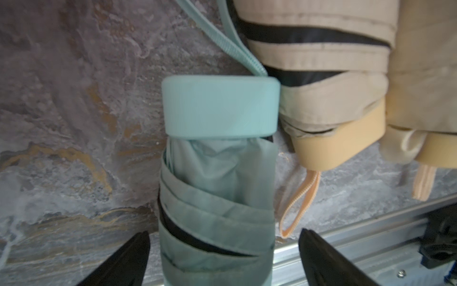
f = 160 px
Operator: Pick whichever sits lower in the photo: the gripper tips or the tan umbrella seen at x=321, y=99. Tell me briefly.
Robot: The gripper tips are lower in the photo.
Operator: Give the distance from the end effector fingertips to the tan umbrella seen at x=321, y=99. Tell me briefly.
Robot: From the end effector fingertips to the tan umbrella seen at x=321, y=99 it is 0.085 metres.
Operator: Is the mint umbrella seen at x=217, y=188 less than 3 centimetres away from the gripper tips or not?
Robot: No.
